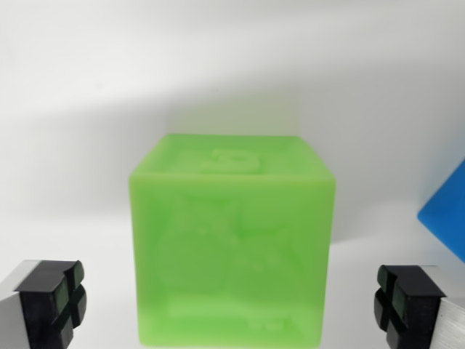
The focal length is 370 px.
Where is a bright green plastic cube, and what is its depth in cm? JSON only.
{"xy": [233, 210], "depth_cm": 9.8}
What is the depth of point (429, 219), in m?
0.149
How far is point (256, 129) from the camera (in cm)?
14.6
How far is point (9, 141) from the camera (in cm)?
14.8
